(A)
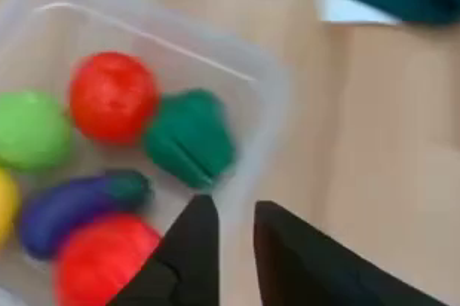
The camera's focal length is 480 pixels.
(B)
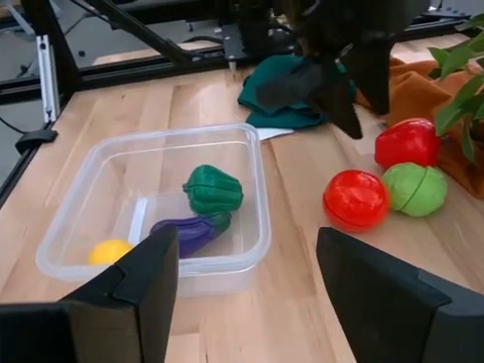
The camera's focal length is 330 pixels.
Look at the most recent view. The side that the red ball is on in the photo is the right.
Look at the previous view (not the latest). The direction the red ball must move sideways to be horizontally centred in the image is right.
